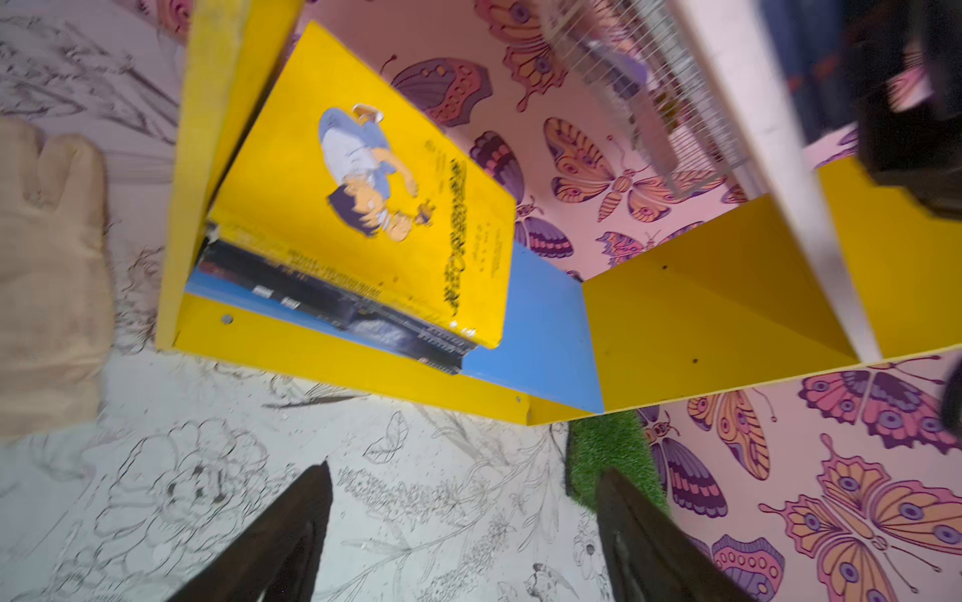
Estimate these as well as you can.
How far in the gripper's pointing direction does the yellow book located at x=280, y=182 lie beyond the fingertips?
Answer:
13.4 cm
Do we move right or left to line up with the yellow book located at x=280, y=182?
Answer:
left
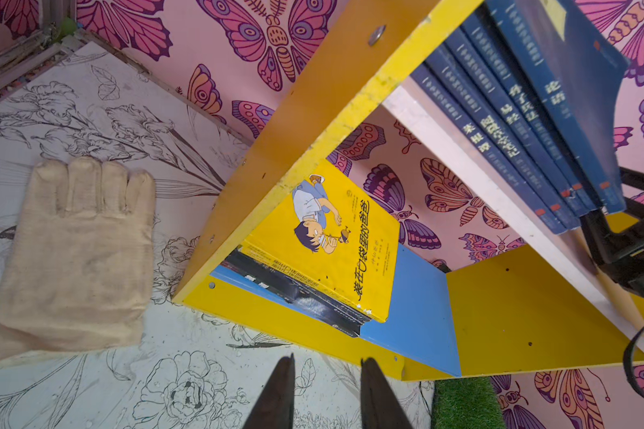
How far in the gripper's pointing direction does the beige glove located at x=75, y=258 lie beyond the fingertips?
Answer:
22.3 cm
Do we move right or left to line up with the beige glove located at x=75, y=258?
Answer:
left
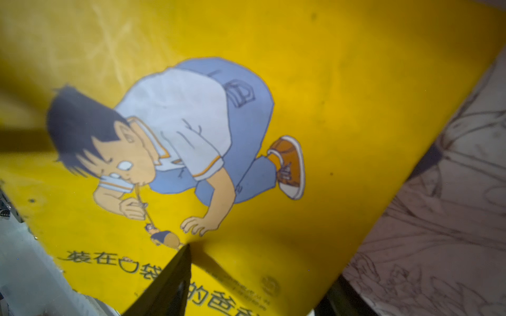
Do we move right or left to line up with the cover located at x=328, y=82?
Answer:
right
